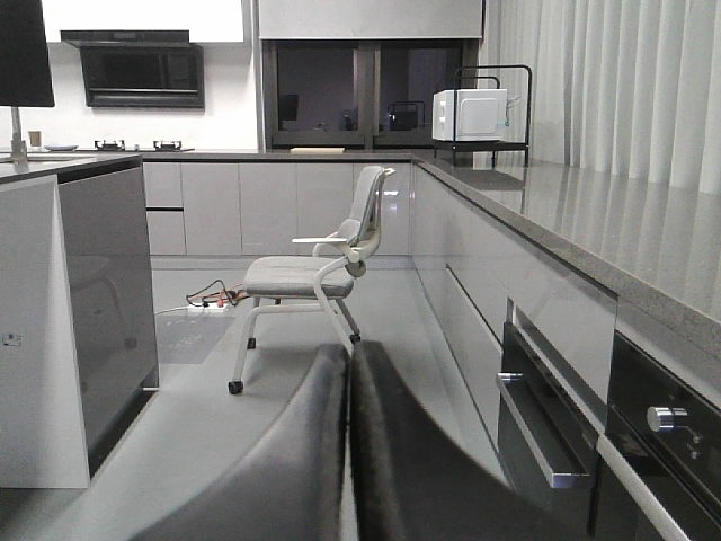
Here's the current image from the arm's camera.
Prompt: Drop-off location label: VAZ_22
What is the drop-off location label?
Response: The drop-off location label is VAZ_22.

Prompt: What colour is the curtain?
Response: White.

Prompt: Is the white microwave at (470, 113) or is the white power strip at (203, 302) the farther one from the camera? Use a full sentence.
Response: Depth comparison of the white microwave at (470, 113) and the white power strip at (203, 302): the farther is the white power strip.

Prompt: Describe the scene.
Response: This is a kitchen with glossy pale cabinets and grey countertops, seen from low down with dark gripper fingers in the foreground. A chair on casters stands in the middle of the floor, with some cables lying behind it. Windows and a stove are at the back, and a pale curtain hangs on the right.

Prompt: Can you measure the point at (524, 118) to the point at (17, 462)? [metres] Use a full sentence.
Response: The estimated distance from the point at (17, 462) to the point at (524, 118) is 2.92m.

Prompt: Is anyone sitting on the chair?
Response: No, it's empty.

